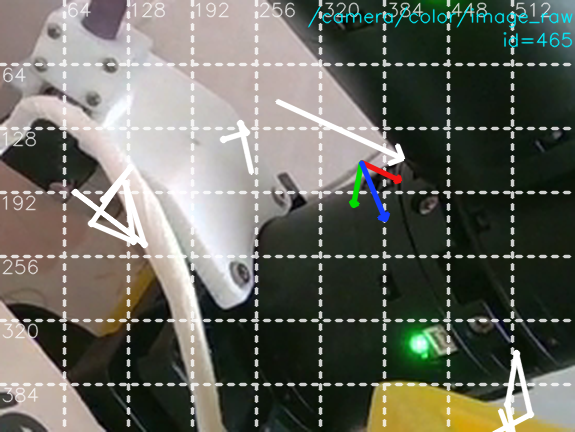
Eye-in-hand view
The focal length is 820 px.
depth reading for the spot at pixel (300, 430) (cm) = 19.5
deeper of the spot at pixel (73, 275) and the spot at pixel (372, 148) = spot at pixel (372, 148)
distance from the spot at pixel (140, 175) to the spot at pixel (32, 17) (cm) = 12.3
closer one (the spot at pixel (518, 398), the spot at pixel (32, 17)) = spot at pixel (32, 17)
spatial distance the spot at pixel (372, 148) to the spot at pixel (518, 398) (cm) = 22.7
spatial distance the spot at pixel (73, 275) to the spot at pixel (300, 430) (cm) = 13.0
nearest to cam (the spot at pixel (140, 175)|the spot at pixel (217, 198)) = spot at pixel (140, 175)
